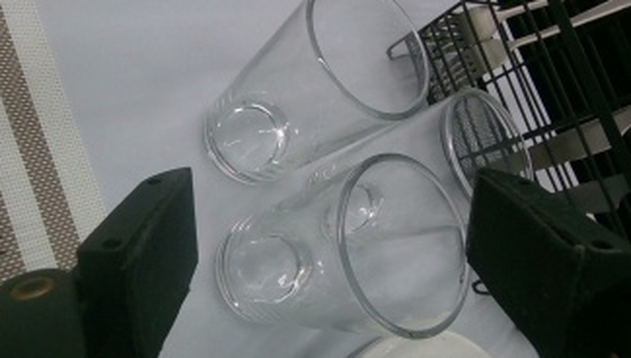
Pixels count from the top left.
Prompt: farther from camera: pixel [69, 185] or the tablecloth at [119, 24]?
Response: The tablecloth at [119, 24], it's more distant.

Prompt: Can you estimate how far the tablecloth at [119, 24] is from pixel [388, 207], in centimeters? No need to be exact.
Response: Around 17 centimeters, point to point.

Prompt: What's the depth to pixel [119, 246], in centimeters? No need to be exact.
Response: Roughly 7 centimeters.

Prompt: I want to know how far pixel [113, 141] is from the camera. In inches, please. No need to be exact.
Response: Its depth is about 8 inches.

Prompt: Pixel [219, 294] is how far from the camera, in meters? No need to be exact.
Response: Depth: 0.22 meters.

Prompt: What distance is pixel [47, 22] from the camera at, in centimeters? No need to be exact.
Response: The depth is 20 centimeters.

